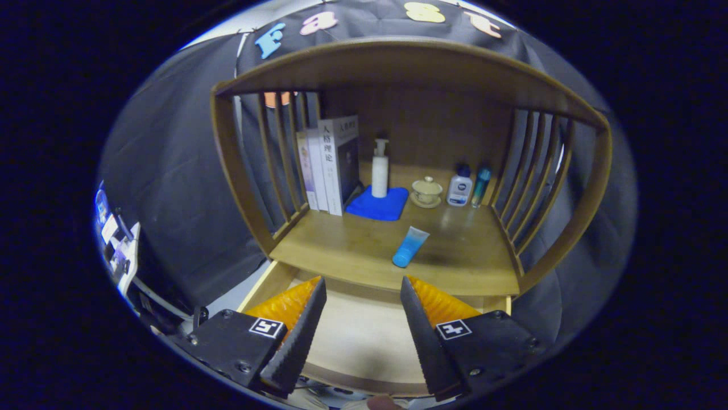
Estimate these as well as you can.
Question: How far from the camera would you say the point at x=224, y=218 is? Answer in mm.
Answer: about 910 mm

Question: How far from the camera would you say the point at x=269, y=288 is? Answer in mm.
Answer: about 320 mm

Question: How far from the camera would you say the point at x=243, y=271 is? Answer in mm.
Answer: about 1030 mm

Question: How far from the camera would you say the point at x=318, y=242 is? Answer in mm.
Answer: about 387 mm

